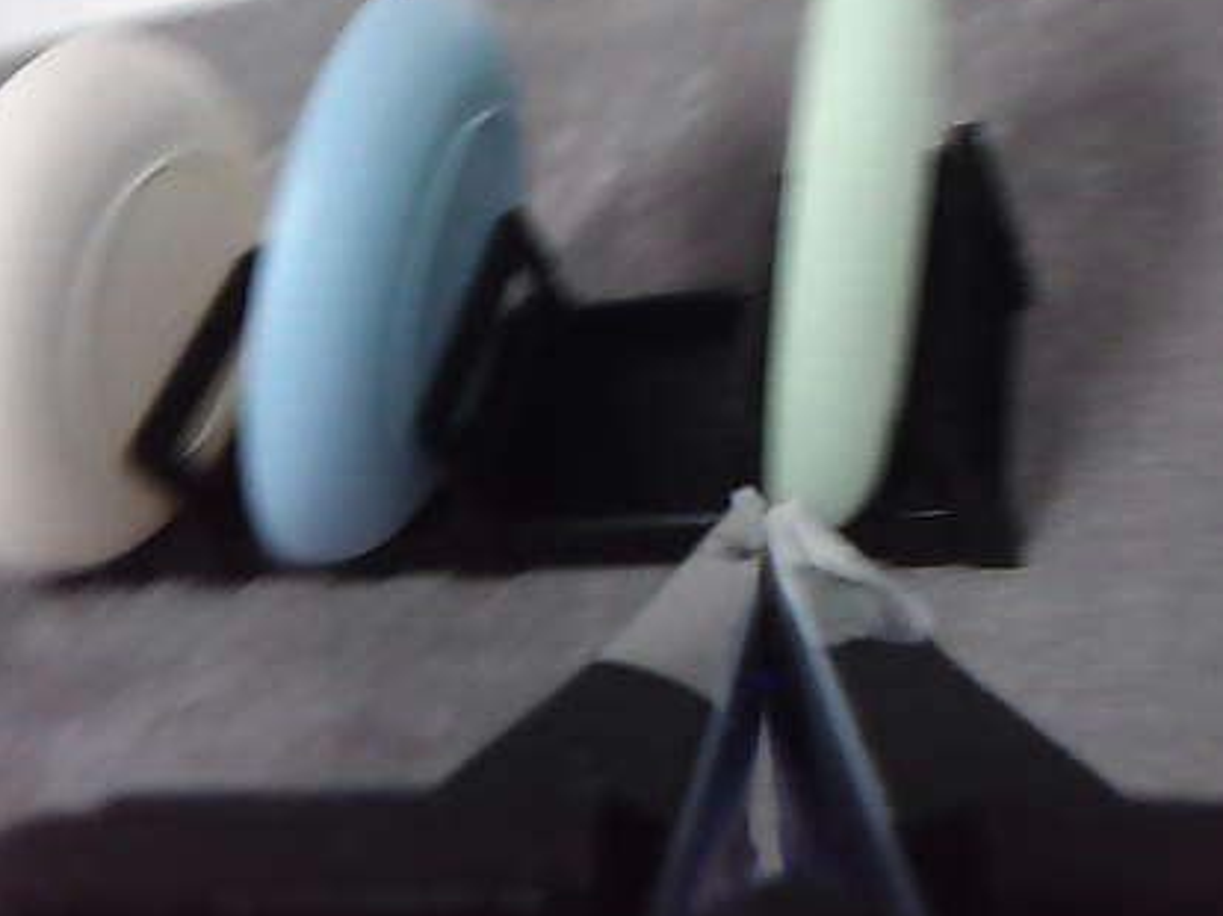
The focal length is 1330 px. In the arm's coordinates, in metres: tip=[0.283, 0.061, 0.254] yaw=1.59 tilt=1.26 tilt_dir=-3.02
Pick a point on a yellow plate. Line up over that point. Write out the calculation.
Yellow plate: pixel (69, 302)
Where the gripper would land: below the image
Error right in the image ≈ -0.271 m
Error up in the image ≈ 0.243 m
Image right, in the arm's axes = (cos(yaw), sin(yaw)) = (cos(1.59), sin(1.59)) = (-0.019, 1.000)
Image up, in the arm's axes = (-sin(yaw), cos(yaw)) = (-1.000, -0.019)
Move = error right × image right + error up × image up = -0.271 × (-0.019, 1.000) + 0.243 × (-1.000, -0.019) = (-0.238, -0.276) m
New position = tip + move = (0.283, 0.061) + (-0.238, -0.276) = (0.045, -0.215) m
Distance to move = √((-0.238)² + (-0.276)²) = 0.364 m
Already lined up (within 0.02 m)? 0.364 ≥ 0.02, so no
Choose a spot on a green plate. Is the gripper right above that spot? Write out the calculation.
Green plate: pixel (849, 169)
Where the gripper would land: below the image
Error right in the image ≈ -0.003 m
Error up in the image ≈ 0.158 m
Image right, in the arm's axes = (cos(yaw), sin(yaw)) = (cos(1.59), sin(1.59)) = (-0.019, 1.000)
Image up, in the arm's axes = (-sin(yaw), cos(yaw)) = (-1.000, -0.019)
Move = error right × image right + error up × image up = -0.003 × (-0.019, 1.000) + 0.158 × (-1.000, -0.019) = (-0.158, -0.006) m
New position = tip + move = (0.283, 0.061) + (-0.158, -0.006) = (0.125, 0.055) m
Distance to move = √((-0.158)² + (-0.006)²) = 0.158 m
Lined up (within 0.02 m)? 0.158 ≥ 0.02, so no
